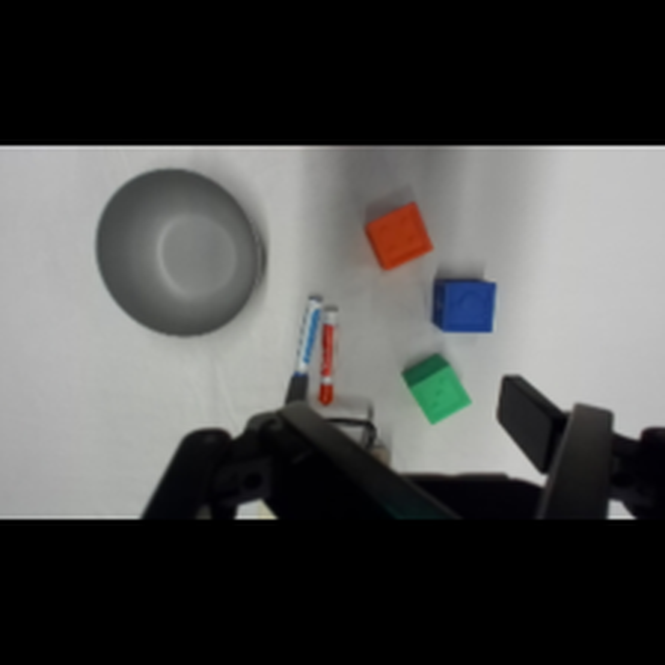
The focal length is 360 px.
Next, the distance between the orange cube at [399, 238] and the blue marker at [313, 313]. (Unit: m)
0.132 m
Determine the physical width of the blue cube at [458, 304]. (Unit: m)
0.062 m
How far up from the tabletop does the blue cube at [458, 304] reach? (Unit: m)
0.054 m
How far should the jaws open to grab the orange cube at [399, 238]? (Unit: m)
0.055 m
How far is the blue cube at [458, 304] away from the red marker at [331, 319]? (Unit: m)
0.148 m
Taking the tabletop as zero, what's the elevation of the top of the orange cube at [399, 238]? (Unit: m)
0.049 m
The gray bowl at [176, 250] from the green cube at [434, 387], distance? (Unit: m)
0.348 m
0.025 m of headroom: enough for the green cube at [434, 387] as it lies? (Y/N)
N
